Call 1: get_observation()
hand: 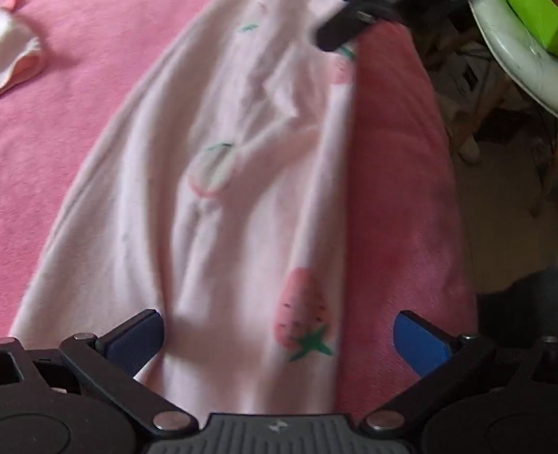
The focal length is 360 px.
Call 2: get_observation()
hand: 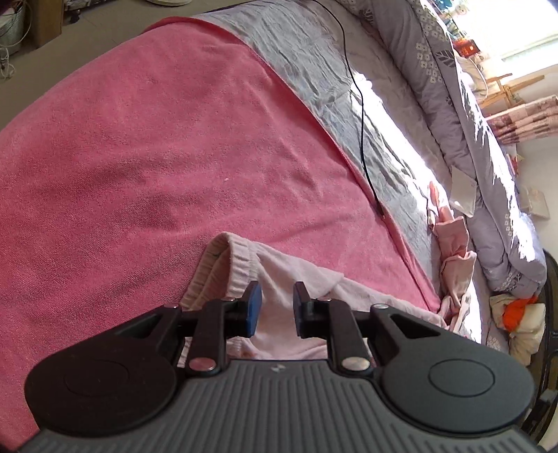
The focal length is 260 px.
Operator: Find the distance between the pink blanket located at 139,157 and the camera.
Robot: 18.3 cm
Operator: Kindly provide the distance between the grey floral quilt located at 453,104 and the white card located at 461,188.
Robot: 28.7 cm
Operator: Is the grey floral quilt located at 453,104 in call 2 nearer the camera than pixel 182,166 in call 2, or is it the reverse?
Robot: pixel 182,166 in call 2
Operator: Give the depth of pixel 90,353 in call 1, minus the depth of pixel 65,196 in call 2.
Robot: -5.9 cm
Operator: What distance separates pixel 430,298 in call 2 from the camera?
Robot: 50.1 cm
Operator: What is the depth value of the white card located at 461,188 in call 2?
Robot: 73.6 cm
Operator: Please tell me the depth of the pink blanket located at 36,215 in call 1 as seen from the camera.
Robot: 14.2 cm
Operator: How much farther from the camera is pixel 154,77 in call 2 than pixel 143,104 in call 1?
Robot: 3.0 cm
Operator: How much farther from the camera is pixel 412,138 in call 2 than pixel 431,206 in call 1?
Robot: 43.5 cm
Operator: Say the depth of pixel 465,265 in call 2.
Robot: 54.9 cm
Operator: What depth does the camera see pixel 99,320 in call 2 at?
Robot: 14.3 cm
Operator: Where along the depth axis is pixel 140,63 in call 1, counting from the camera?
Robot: 18.9 cm
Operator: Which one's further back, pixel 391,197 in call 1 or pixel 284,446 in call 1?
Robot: pixel 391,197 in call 1
